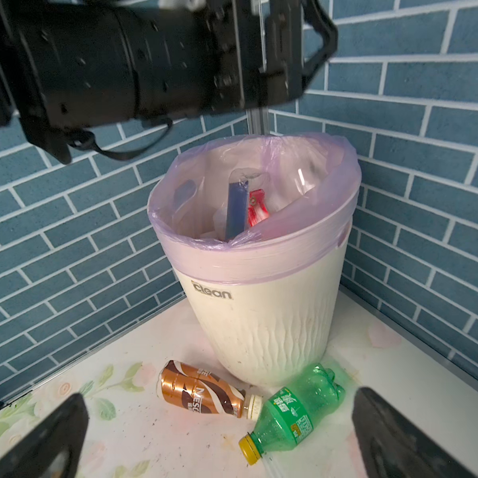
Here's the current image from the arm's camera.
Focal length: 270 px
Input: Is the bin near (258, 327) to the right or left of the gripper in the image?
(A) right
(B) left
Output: (A) right
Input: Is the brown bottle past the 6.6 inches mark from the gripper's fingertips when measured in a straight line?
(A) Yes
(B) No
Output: (A) Yes
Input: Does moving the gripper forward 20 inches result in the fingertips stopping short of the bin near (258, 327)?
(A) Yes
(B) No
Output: (B) No
